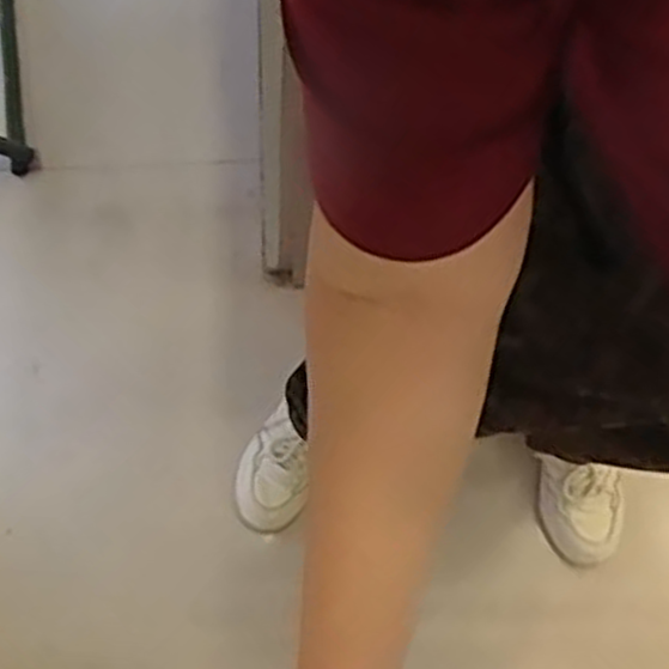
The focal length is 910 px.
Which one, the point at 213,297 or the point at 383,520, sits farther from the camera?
the point at 213,297

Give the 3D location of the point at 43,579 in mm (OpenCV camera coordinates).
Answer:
(-356, 301, 1086)

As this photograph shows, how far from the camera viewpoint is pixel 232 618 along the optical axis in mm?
1098

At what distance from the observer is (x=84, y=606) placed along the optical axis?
3.552ft

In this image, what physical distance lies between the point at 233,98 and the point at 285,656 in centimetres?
71.4

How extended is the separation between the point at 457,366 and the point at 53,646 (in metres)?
0.85

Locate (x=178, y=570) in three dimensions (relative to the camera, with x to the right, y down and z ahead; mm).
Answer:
(-192, 291, 1110)

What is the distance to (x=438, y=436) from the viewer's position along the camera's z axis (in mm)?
403

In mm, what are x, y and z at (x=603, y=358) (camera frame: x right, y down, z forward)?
(158, 14, 563)

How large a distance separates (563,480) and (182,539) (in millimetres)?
462

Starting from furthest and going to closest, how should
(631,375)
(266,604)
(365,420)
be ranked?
(266,604) → (631,375) → (365,420)

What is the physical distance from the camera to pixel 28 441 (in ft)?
3.66

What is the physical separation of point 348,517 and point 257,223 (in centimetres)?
86.0

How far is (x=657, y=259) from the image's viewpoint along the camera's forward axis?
470 mm

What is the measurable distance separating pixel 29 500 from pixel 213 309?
338mm

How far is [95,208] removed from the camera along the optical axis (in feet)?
3.94

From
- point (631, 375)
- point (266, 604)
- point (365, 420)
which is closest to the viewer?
point (365, 420)

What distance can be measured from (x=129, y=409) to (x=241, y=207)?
0.997ft

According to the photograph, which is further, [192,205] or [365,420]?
[192,205]

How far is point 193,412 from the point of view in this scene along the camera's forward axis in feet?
3.83

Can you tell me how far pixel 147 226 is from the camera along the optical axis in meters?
1.19

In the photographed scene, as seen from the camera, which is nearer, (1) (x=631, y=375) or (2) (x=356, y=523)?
(2) (x=356, y=523)

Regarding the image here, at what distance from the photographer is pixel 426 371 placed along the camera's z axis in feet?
1.26
